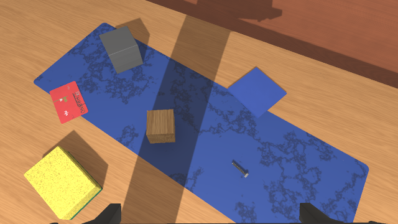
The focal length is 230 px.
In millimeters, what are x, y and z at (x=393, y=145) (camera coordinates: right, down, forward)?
(374, 64, 452)

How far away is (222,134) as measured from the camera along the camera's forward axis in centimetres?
45.2

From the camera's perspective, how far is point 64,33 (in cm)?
56.1

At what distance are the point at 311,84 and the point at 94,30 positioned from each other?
0.519 meters

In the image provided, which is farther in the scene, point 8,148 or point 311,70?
point 311,70

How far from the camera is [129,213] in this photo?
0.385m

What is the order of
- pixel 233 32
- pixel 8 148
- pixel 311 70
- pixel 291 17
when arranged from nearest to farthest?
pixel 8 148 → pixel 311 70 → pixel 233 32 → pixel 291 17

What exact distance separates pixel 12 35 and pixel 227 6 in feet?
1.965

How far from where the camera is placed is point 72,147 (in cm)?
43.3

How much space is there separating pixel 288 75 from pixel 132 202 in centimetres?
40.9

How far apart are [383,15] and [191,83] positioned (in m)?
0.523

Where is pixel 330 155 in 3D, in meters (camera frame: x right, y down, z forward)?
(0.246, 0.081, 0.439)

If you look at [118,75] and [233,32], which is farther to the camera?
[233,32]

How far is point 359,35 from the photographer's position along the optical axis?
659mm

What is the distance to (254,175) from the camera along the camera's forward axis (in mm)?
418

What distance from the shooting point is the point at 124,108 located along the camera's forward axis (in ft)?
1.550

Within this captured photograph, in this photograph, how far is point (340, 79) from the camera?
51.9 cm
